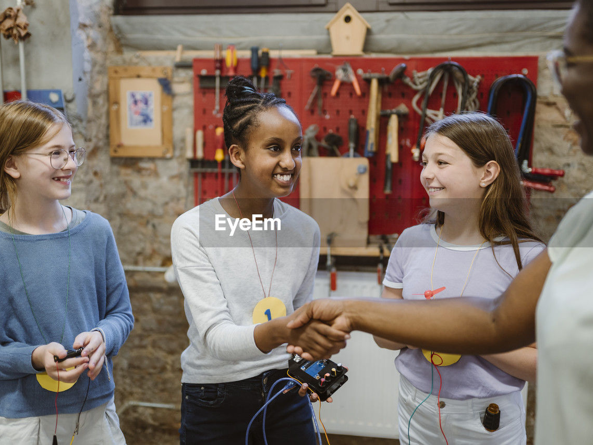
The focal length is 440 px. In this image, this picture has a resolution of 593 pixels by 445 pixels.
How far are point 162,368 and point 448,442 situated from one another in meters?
2.27

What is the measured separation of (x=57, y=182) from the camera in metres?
1.48

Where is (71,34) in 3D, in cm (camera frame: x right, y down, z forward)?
(-131, -110, 258)

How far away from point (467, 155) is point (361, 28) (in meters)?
1.58

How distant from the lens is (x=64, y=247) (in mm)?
1508

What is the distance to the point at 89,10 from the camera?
2751 millimetres

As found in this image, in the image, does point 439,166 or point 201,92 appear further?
point 201,92

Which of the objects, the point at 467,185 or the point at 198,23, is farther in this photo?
the point at 198,23

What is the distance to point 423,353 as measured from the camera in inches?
55.5

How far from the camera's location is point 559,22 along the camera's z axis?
106 inches

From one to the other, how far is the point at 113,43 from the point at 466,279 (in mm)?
2786

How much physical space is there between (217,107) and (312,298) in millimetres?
1621

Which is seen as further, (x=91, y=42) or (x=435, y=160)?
(x=91, y=42)

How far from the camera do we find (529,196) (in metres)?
2.54

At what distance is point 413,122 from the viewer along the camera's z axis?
2.73m

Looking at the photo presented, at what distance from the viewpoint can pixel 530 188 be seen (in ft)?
8.36

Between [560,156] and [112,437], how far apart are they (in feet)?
9.20

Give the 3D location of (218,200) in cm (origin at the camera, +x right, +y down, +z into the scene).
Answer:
(-28, -8, 157)

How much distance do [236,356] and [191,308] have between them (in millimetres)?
214

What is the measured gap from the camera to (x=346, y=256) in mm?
2920

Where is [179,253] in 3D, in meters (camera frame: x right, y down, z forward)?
(-0.39, 0.10, 1.46)
